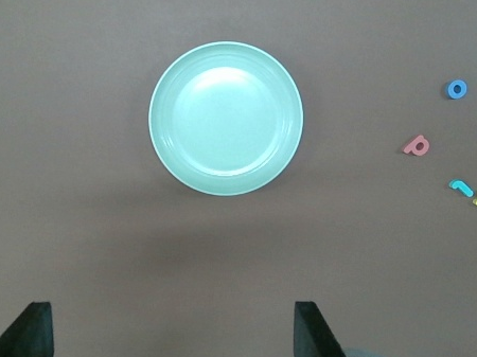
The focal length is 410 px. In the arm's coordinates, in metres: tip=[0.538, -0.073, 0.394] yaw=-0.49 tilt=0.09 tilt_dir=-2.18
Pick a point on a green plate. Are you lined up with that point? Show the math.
Green plate: at (227, 117)
Where the gripper would land: (196, 150)
Gap right in the picture ≈ 0.042 m
Gap up in the picture ≈ 0.044 m
Picture right, in the arm's axes = (cos(yaw), sin(yaw)) = (cos(-0.49), sin(-0.49)) = (0.882, -0.471)
Picture up, in the arm's axes = (-sin(yaw), cos(yaw)) = (0.471, 0.882)
Move = gap right × picture right + gap up × picture up = 0.042 × (0.882, -0.471) + 0.044 × (0.471, 0.882) = (0.058, 0.019) m
Target = tip + move = (0.538, -0.073) + (0.058, 0.019) = (0.596, -0.054) m
Distance to move = √(0.058² + 0.019²) = 0.061 m
Lined up (within 0.02 m)? 0.061 ≥ 0.02, so no
